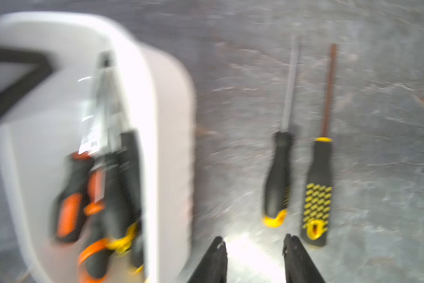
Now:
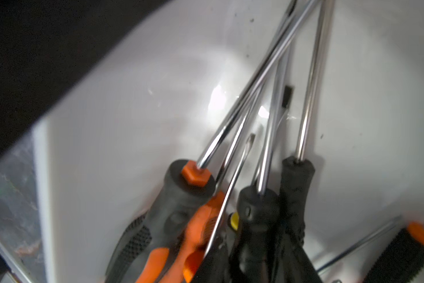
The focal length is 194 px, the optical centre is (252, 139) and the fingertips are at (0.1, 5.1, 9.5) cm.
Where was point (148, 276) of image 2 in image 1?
[76, 210]
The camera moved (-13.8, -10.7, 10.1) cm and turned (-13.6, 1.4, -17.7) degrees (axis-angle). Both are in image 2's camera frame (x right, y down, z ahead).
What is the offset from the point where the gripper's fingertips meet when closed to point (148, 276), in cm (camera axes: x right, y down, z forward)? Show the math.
Same point in image 1: (76, 210)
Lens distortion: small
Corrected for the turn = (76, 210) rotated by (13.6, -1.4, 17.7) degrees = (65, 107)
Parallax in y = 107 − 276 = -169 px
Pixels from centre = 107 − 139 = -32 px
Depth = (focal length × move down − pixels from centre × move ahead) ÷ parallax = (194 × (-10.7) − (-32) × 10.1) ÷ (-169) = (-2075.8 − (-323.2)) ÷ (-169) = -1752.6 ÷ (-169) = 10.4 cm
Right of the camera ≈ -5.6 cm
Down from the camera ≈ 6.8 cm
From the fingertips = (right, down, depth) − fingertips = (-5.6, 6.8, 10.4) − (0.1, 5.1, 9.5) = (-5.7, 1.7, 0.9) cm
Between the fingers? no
